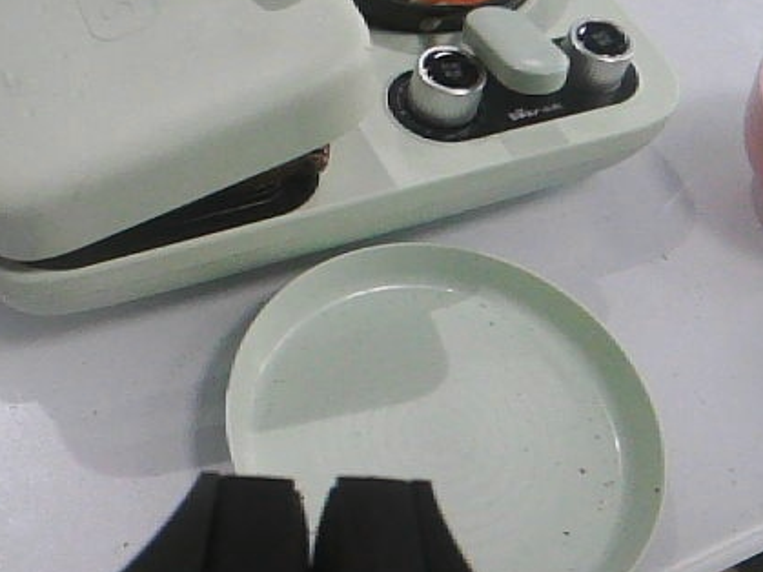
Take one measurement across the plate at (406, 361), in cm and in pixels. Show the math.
True size ≈ 18.6 cm
Edge pixels: (261, 312), (654, 522)
Apparent size = √((654 - 261)² + (522 - 312)²) = 446 px
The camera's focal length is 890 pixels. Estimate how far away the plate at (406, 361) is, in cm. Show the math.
Distance = focal length · true size / apparent size = 890 · 18.6 / 446 = 37.1 cm
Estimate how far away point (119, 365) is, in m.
0.395
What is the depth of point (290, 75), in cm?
32.6
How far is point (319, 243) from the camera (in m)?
0.400
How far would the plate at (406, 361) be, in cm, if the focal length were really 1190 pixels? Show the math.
Distance = focal length · true size / apparent size = 1190 · 18.6 / 446 = 49.6 cm
